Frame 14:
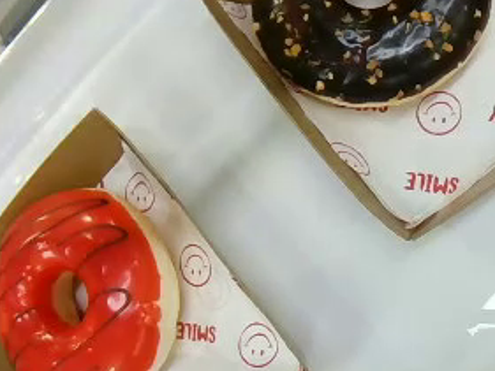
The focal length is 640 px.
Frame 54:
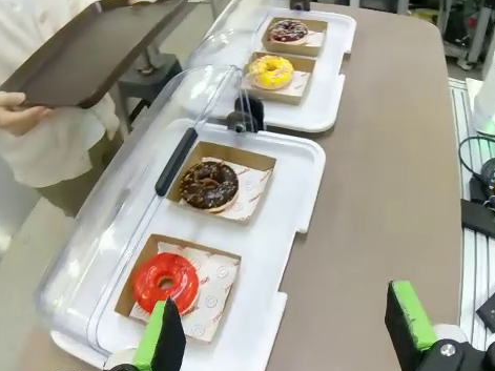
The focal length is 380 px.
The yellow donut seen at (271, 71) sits 76.0 cm from the camera.
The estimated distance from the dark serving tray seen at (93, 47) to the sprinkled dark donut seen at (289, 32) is 45.0 cm.
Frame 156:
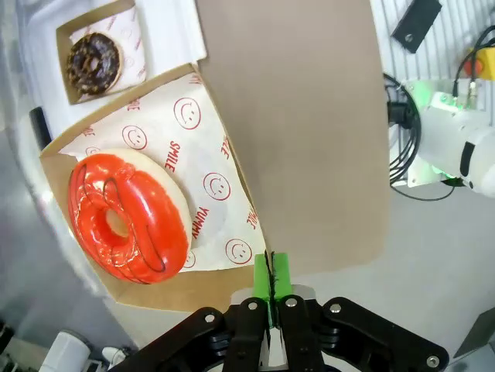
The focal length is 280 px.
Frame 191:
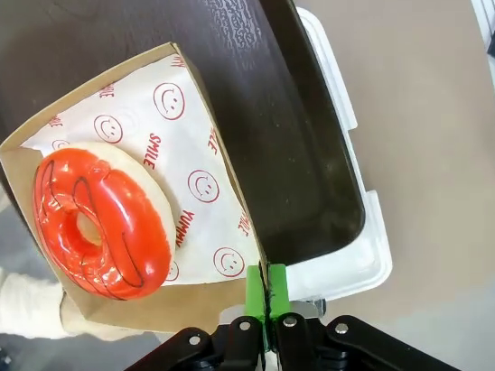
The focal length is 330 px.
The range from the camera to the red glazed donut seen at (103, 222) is 13.7 cm.
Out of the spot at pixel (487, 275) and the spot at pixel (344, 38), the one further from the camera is the spot at pixel (487, 275).
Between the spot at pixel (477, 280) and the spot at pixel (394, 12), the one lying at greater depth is the spot at pixel (477, 280).
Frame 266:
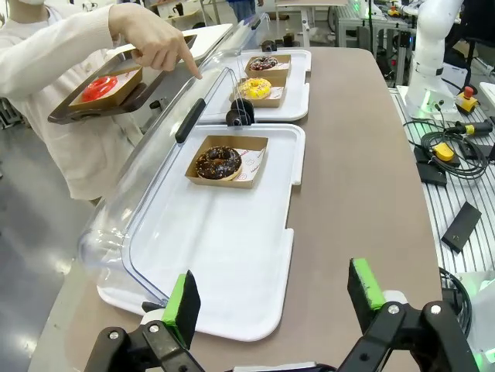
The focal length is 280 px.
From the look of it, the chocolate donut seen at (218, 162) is 56.1 cm from the camera.
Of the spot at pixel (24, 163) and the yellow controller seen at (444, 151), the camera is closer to the yellow controller seen at (444, 151).
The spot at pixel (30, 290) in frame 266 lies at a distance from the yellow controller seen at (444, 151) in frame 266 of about 227.8 cm.
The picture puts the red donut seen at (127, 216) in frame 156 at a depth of 14.0 cm.
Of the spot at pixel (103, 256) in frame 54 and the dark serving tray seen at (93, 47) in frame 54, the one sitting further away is the dark serving tray seen at (93, 47) in frame 54.
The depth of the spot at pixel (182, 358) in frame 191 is 8.9 cm.
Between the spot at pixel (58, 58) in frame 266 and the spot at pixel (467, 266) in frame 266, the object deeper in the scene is the spot at pixel (467, 266) in frame 266.
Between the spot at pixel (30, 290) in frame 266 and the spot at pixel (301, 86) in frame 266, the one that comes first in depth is the spot at pixel (301, 86) in frame 266.
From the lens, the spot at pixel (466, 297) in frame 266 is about 40.1 cm away.
